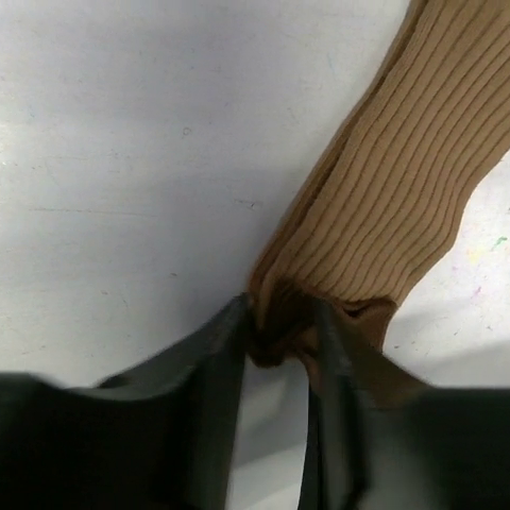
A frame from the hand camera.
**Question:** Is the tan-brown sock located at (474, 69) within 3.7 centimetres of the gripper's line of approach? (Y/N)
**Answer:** N

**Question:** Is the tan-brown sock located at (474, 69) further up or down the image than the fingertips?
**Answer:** up

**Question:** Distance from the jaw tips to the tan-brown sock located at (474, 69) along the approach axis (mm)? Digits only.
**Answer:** 71

